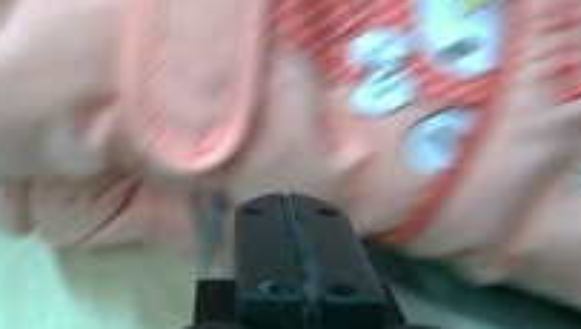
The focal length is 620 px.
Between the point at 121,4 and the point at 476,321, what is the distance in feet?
0.35

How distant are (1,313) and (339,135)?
114 millimetres

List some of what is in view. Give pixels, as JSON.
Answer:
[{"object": "glove", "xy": [416, 70]}]

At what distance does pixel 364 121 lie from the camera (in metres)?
0.13

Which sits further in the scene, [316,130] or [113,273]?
[113,273]

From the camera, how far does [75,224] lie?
0.16m

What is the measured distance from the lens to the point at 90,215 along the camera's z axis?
15.5 centimetres

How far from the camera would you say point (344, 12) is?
12.5 centimetres

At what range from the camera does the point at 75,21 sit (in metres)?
0.12

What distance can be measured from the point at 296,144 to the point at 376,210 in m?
0.02

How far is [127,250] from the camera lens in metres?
0.18

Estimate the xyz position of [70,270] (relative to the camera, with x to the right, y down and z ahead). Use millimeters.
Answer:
(-65, 31, 177)

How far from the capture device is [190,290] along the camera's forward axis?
0.17m

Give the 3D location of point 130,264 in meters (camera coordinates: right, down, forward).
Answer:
(-0.047, 0.029, 0.176)

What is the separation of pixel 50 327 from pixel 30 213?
0.04 m

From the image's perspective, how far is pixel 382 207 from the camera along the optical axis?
5.15 inches
